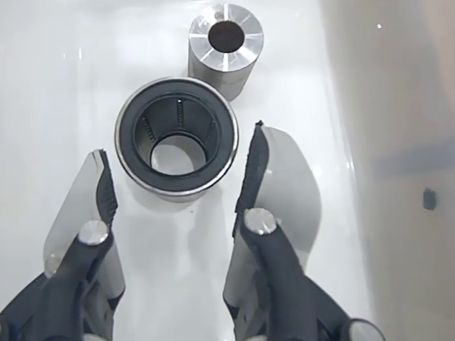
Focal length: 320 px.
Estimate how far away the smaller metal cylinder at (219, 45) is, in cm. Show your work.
Physical size ≈ 3.7 cm
Edges: (189, 30), (254, 63)
Apparent size = √((254 − 189)² + (63 − 30)²) = 73 px
Distance = focal length × physical size / apparent size = 320 × 3.7 / 73 = 16.2 cm
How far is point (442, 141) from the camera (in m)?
0.131
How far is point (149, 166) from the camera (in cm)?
12.9
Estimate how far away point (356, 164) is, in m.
0.194
